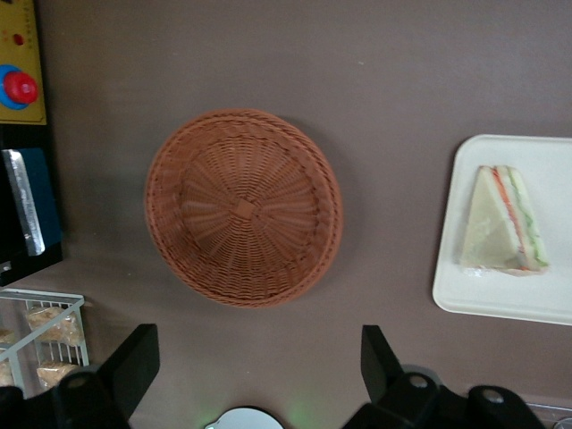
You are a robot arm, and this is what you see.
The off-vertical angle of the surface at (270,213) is 89°.
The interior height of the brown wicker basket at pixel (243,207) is 4.3 centimetres.
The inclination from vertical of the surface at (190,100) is 90°.
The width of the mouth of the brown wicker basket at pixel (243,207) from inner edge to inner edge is 27.4 centimetres.
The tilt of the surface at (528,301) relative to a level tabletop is 1°.
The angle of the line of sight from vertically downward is 18°.
